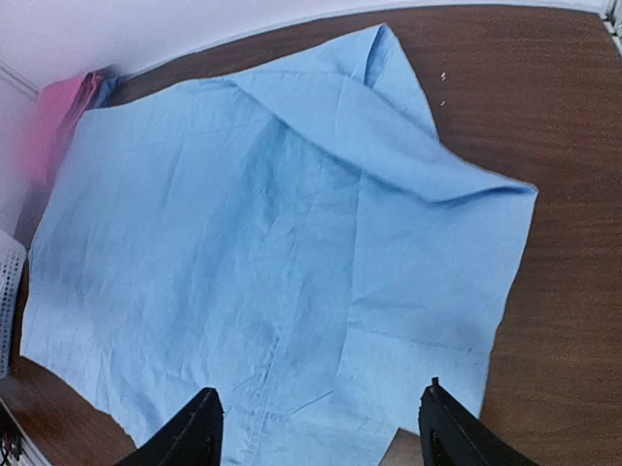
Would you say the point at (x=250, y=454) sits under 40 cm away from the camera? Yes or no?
Yes.
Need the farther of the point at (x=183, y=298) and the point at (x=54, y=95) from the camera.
point at (x=54, y=95)
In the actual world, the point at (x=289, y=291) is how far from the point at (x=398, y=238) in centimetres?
9.5
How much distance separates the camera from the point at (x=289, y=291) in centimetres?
25.9
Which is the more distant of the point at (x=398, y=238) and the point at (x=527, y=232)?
point at (x=398, y=238)
